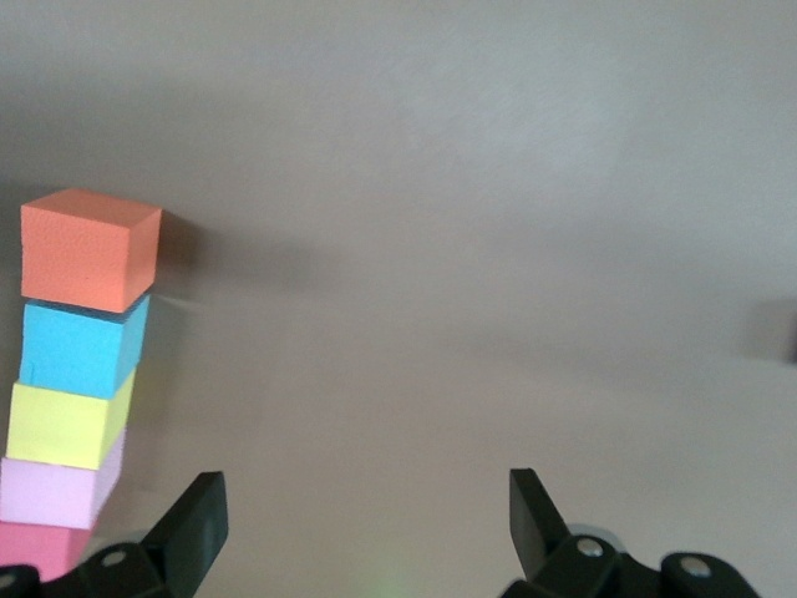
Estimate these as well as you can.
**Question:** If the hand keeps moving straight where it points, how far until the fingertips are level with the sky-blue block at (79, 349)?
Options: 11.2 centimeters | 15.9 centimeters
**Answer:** 15.9 centimeters

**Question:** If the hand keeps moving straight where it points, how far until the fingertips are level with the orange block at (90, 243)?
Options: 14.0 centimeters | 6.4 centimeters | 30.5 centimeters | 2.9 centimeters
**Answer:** 14.0 centimeters

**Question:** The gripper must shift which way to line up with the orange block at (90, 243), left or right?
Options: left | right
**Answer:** left

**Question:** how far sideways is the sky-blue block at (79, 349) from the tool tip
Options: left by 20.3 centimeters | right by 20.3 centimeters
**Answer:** left by 20.3 centimeters

